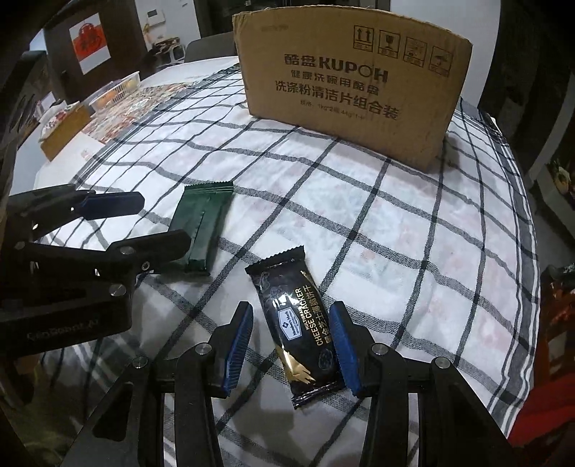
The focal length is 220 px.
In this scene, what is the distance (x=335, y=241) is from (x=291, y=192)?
58 millimetres

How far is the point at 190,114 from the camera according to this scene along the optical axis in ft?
0.961

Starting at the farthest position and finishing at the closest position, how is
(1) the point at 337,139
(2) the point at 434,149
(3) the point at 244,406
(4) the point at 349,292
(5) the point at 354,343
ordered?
(1) the point at 337,139, (2) the point at 434,149, (4) the point at 349,292, (3) the point at 244,406, (5) the point at 354,343

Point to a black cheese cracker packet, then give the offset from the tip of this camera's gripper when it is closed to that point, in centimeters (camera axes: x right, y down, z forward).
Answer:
[300, 331], offset (0.4, 1.0, -1.2)

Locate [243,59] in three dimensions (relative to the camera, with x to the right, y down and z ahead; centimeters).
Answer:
(-5.4, -21.2, 17.9)

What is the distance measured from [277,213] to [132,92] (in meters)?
0.958

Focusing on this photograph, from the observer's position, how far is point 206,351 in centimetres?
7.4

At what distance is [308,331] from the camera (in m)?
0.117

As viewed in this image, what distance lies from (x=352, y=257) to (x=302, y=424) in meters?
0.115

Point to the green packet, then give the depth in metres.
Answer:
(203, 226), 0.158 metres

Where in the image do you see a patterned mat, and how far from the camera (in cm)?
(144, 104), 39.6 cm

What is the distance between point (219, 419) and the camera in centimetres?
10.0

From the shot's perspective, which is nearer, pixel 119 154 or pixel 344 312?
pixel 344 312

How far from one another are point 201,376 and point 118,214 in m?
0.138

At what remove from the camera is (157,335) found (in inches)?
4.99

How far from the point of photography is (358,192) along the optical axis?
179 mm

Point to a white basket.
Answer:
[119, 88]

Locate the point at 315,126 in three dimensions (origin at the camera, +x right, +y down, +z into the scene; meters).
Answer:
(0.028, -0.136, 0.222)

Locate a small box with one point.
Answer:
(65,133)

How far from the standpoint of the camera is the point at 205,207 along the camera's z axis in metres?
0.169

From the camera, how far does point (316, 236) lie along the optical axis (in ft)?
0.524

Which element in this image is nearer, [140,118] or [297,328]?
[297,328]
